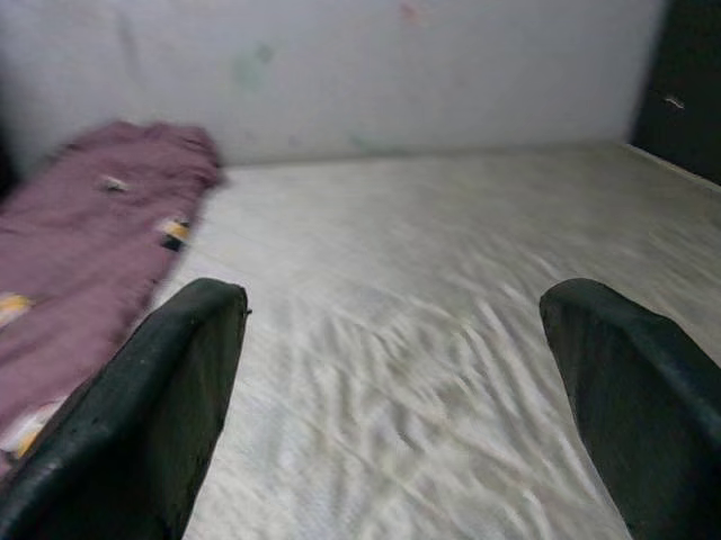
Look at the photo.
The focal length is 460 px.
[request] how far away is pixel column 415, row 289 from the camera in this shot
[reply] 77.4 centimetres, roughly.
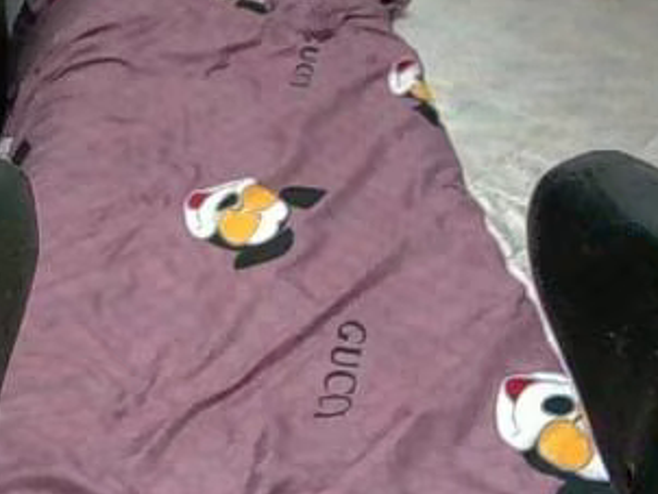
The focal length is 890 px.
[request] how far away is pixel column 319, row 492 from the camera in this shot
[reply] 55.9 centimetres, roughly.
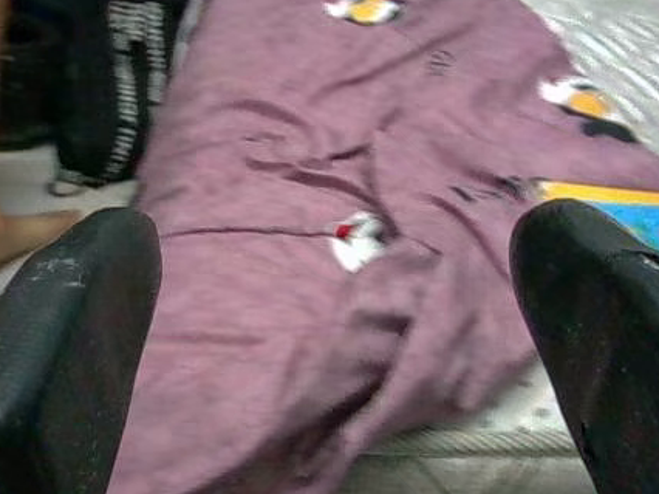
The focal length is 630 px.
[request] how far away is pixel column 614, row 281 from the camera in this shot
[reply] 7.5 centimetres, roughly.
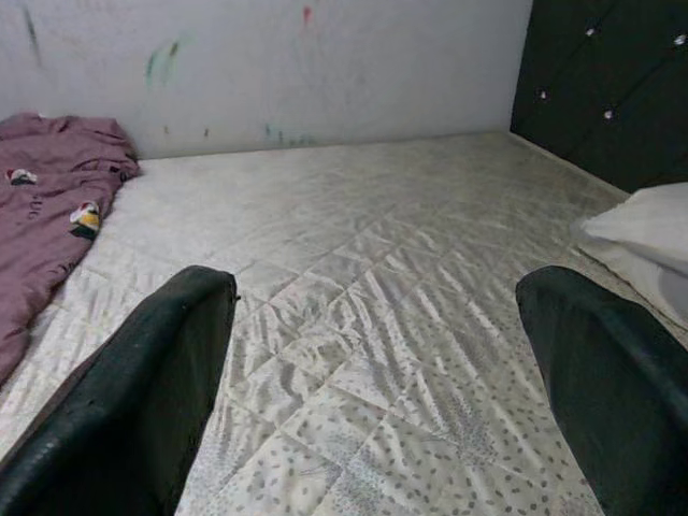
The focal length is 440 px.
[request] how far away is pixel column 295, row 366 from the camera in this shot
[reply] 61.3 centimetres, roughly.
